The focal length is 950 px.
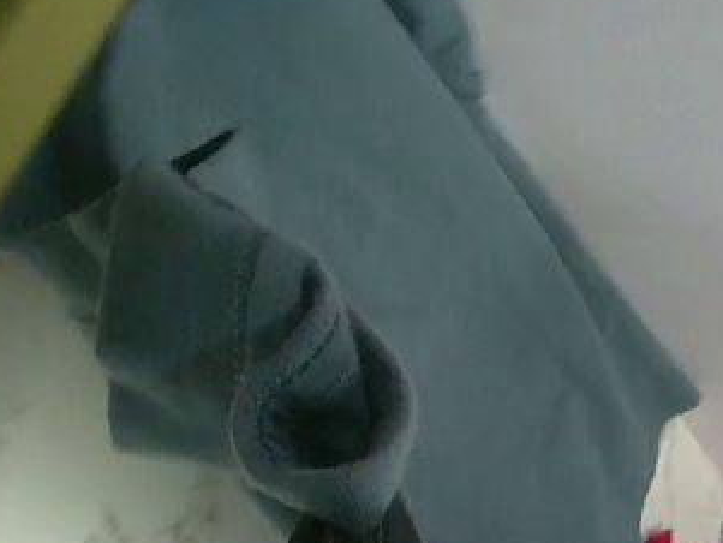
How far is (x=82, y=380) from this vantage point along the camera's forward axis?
29.5 cm

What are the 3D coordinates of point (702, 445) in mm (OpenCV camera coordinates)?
(300, 153, 812)

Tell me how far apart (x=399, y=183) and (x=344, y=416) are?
0.271 meters

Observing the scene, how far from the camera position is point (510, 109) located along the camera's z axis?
477 mm

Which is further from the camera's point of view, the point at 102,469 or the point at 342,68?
the point at 342,68

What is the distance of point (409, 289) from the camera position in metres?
0.403

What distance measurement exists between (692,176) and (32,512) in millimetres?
353

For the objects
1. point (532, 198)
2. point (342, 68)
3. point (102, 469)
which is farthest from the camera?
point (532, 198)

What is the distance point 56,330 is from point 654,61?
276 millimetres

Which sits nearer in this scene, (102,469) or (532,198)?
(102,469)

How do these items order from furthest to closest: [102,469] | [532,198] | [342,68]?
[532,198], [342,68], [102,469]

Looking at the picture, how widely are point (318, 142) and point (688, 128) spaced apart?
0.186 meters

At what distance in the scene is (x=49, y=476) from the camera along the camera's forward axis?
0.284 meters

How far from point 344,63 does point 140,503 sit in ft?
0.608

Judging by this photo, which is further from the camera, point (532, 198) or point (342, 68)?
point (532, 198)

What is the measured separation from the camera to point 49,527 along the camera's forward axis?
0.931 feet

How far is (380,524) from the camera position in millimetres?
119

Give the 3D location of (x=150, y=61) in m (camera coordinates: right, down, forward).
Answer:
(-0.066, -0.065, 0.305)

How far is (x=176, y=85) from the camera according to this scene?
0.318 m

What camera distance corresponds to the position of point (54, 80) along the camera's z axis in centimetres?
9.4

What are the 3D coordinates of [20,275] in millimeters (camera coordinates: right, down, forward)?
(-100, 1, 277)

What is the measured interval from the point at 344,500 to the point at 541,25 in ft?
1.103

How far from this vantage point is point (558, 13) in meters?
0.410
